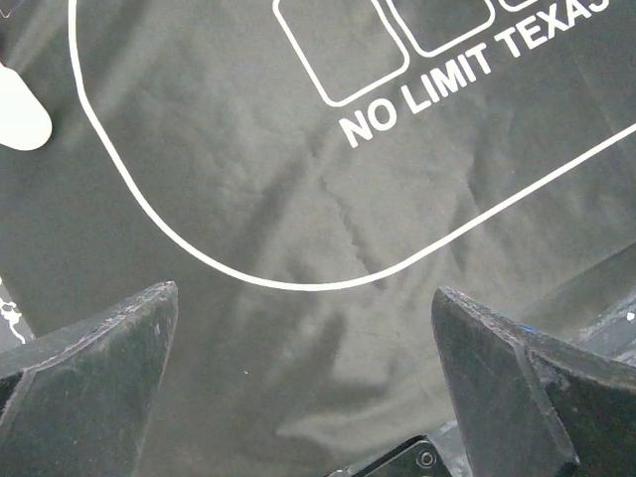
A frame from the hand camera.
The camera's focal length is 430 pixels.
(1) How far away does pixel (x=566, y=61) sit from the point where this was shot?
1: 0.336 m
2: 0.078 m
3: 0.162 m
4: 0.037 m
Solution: 1
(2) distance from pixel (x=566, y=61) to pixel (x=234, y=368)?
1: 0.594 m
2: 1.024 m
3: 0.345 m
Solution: 3
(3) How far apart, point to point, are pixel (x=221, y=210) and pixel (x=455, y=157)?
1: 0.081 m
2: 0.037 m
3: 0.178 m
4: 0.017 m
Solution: 3
